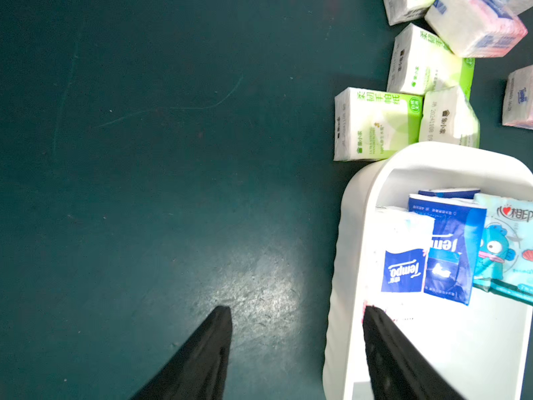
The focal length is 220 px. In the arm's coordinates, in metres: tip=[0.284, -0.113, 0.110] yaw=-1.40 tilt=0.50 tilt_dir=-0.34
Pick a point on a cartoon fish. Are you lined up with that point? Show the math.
Cartoon fish: pixel (520, 250)
Where the gripper would land: (270, 254)
Gap right in the picture ≈ 0.172 m
Gap up in the picture ≈ 0.010 m
Picture right, in the arm's axes = (cos(yaw), sin(yaw)) = (cos(-1.40), sin(-1.40)) = (0.170, -0.985)
Picture up, in the arm's axes = (-sin(yaw), cos(yaw)) = (0.985, 0.170)
Move = gap right · picture right + gap up · picture up = 0.172 · (0.170, -0.985) + 0.010 · (0.985, 0.170) = (0.039, -0.168) m
Goal = tip + move = (0.284, -0.113) + (0.039, -0.168) = (0.323, -0.281) m
Distance to move = √(0.039² + (-0.168)²) = 0.172 m
Lined up (within 0.02 m)? 0.172 ≥ 0.02, so no
